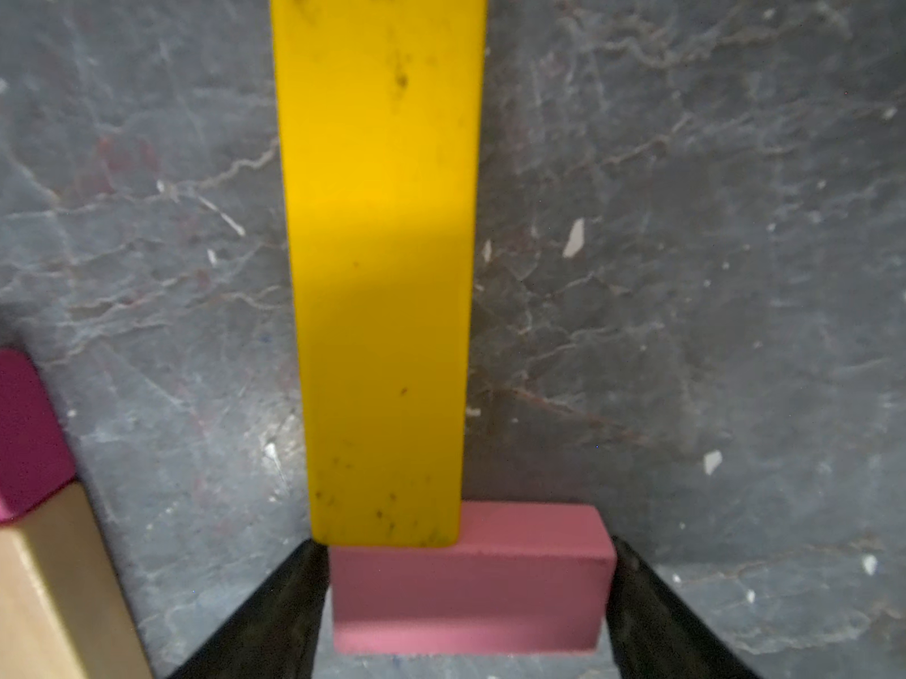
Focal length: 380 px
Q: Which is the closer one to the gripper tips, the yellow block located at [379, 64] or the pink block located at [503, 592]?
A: pink block
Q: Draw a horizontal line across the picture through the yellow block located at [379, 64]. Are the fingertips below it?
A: yes
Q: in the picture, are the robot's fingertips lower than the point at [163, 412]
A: yes
